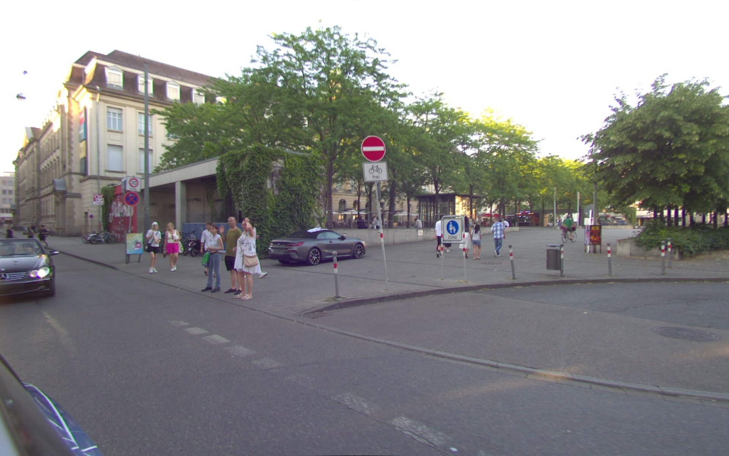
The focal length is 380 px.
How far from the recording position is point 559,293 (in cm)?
875

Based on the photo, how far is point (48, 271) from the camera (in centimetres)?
863

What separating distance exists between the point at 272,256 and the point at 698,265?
15095 millimetres

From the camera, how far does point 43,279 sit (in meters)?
8.41

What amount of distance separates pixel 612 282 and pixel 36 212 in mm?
91152

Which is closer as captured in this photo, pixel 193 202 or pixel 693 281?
pixel 693 281

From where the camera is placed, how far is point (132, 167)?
48075 millimetres

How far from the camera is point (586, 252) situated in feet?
58.0

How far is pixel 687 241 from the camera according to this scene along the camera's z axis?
14.0m

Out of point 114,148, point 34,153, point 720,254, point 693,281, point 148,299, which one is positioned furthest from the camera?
point 34,153

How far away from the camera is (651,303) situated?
24.5 feet

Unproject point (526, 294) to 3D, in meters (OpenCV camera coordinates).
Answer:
(3.89, 1.53, 8.81)

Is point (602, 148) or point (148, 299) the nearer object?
point (148, 299)

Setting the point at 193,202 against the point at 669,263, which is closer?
the point at 669,263

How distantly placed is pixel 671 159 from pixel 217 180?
22.2 m

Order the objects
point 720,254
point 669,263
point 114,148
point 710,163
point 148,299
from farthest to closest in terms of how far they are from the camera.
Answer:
point 114,148 → point 720,254 → point 710,163 → point 669,263 → point 148,299

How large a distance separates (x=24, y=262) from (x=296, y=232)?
867 centimetres

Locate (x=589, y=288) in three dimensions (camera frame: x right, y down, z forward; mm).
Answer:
(5722, 1477, 9383)

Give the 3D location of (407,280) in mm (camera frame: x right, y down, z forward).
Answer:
(1346, 1445, 10442)

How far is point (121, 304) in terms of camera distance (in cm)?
797

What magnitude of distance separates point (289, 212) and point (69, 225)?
146 feet

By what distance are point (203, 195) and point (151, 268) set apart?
12.4 meters

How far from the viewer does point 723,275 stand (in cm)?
1092
